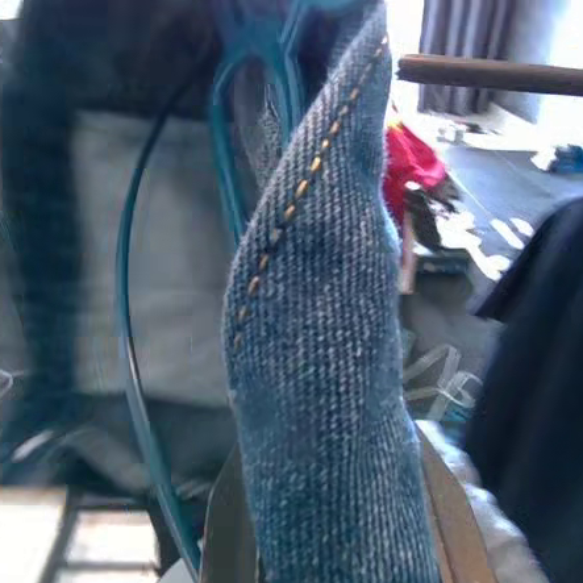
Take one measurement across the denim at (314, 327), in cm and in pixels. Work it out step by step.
Real span ~ 2.1 cm
Edges: (223, 336), (396, 319)
Span in pixels = sqrt((396 - 223)**2 + (336 - 319)**2) = 174 px
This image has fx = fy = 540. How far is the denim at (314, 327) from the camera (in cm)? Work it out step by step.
Depth = focal length * real span / span in pixels = 540 * 2.1 / 174 = 6.5 cm
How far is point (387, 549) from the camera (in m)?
0.061
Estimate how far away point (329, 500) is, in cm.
6.0
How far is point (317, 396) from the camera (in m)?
0.061
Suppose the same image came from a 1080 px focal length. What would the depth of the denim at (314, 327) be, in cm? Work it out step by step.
Depth = focal length * real span / span in pixels = 1080 * 2.1 / 174 = 13.0 cm
